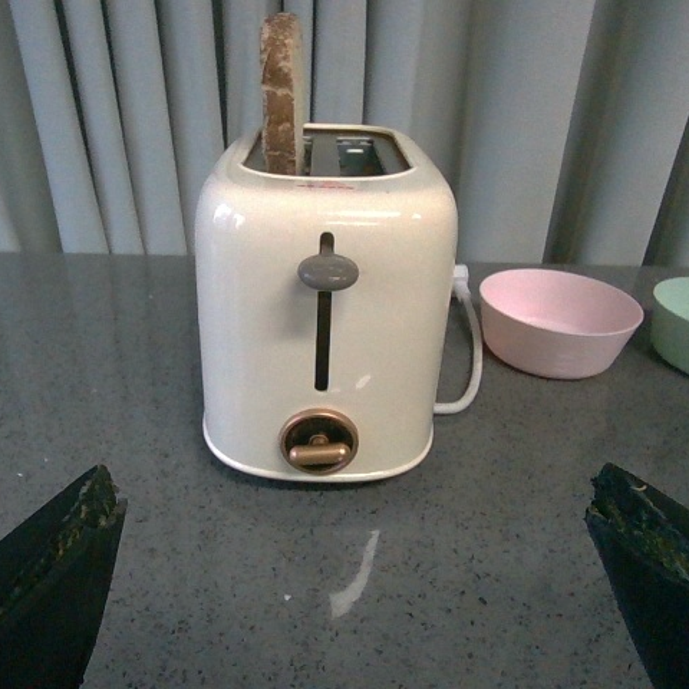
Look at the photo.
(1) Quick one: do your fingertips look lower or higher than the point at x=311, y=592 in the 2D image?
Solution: Higher.
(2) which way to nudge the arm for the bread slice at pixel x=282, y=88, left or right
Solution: Left.
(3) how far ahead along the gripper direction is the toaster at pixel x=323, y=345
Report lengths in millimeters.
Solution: 149 millimeters.
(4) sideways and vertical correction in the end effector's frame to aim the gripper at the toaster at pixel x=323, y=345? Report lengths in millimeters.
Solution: Right: 5 millimeters and down: 57 millimeters.
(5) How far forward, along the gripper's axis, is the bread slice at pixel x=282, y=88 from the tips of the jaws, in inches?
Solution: 10 inches.
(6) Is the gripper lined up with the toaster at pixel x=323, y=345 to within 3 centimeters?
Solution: No.
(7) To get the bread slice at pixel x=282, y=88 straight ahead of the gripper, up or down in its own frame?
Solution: Up.
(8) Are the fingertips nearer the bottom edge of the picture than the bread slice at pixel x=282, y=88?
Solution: Yes.
